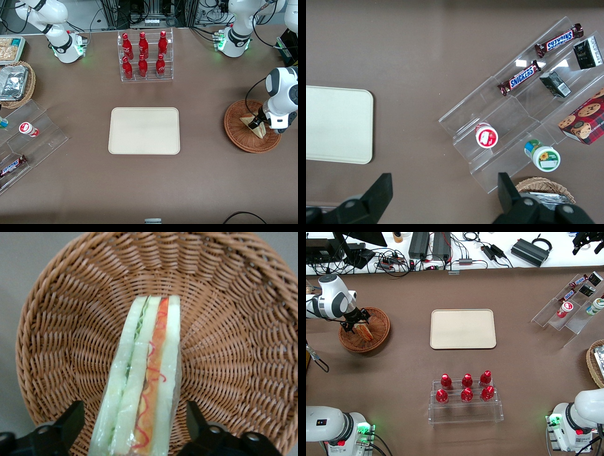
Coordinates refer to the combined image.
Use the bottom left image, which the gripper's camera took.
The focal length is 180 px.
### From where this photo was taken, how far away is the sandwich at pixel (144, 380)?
around 132 mm

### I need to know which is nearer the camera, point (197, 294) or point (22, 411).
point (197, 294)

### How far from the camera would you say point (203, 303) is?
around 195 mm

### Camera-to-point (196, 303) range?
around 196 mm

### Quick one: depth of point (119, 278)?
around 197 mm

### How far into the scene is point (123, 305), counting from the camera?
around 204 mm

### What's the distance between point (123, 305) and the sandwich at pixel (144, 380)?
around 105 mm

